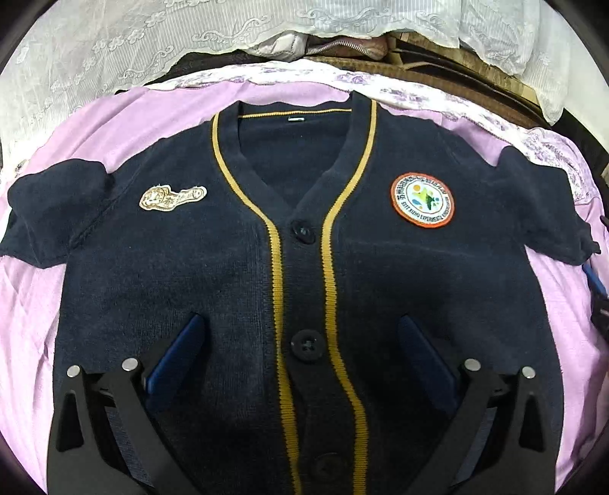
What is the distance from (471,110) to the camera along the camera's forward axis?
23.7cm

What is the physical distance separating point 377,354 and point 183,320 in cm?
9.8

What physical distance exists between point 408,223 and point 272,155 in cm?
11.7

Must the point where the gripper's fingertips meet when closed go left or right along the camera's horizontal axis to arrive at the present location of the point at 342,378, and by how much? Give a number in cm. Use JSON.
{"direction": "right", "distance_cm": 1.9}

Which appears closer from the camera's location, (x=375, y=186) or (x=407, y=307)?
(x=407, y=307)

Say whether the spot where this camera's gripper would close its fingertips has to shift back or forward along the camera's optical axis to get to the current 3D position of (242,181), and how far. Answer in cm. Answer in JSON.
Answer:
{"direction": "forward", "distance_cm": 3.0}

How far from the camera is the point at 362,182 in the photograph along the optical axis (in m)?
0.158

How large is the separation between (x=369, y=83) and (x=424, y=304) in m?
0.276

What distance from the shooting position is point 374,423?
0.268 feet

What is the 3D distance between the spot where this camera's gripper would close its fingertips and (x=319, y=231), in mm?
46

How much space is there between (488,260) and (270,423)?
0.161 m

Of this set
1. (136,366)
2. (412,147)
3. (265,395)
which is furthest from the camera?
(412,147)

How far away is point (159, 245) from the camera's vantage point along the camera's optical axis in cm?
12.8

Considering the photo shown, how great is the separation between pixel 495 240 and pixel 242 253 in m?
0.175

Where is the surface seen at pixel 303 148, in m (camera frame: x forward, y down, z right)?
(0.185, -0.085, 0.002)

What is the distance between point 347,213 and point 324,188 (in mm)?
26

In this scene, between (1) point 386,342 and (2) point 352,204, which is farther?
(2) point 352,204

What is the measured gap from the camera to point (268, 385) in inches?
3.52

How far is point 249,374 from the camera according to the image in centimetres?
9.2

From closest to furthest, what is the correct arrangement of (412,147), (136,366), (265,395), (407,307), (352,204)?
(136,366) < (265,395) < (407,307) < (352,204) < (412,147)

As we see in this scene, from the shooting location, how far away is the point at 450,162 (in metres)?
0.172

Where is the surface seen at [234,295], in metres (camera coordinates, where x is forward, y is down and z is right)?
(0.111, 0.023, -0.033)

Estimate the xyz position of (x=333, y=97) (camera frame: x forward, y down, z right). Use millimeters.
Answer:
(222, -172, 37)

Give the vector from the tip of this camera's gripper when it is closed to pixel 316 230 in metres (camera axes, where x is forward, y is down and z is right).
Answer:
(0.000, -0.045, 0.009)

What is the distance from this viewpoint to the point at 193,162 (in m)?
0.173

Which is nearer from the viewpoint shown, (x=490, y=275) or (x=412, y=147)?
(x=490, y=275)

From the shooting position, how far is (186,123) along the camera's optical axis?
21.8 cm
